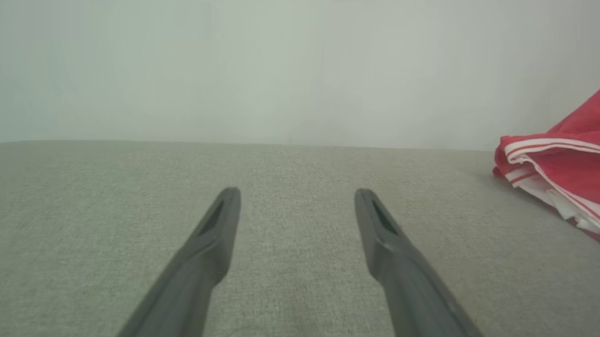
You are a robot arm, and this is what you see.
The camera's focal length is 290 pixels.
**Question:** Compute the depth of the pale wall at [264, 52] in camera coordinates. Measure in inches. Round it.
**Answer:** 19 inches.

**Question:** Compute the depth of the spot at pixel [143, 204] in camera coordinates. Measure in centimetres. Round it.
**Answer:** 23 centimetres.

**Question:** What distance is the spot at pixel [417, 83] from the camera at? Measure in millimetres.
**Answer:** 562 millimetres.

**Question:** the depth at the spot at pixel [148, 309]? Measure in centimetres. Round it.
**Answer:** 6 centimetres.

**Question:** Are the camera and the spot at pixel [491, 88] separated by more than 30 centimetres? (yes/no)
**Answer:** Yes.

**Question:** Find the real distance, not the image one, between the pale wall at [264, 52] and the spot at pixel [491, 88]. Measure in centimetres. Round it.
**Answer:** 46 centimetres.

